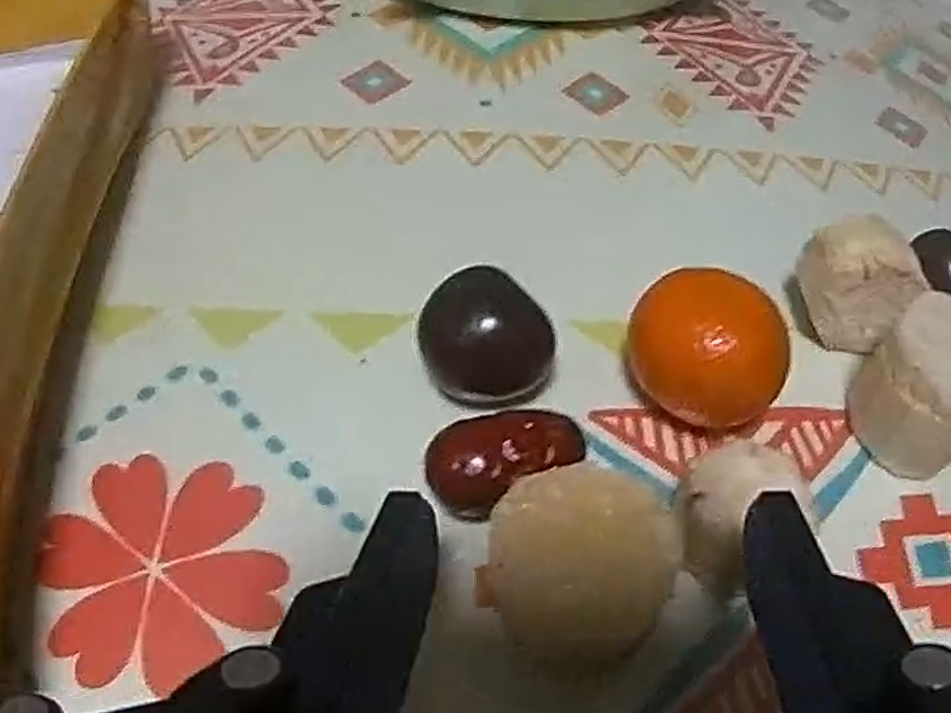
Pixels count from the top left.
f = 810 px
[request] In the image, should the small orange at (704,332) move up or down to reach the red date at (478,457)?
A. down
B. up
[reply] A.
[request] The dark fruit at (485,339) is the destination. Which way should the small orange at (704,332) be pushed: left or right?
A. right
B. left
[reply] B.
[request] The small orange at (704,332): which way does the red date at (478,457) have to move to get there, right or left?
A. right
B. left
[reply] A.
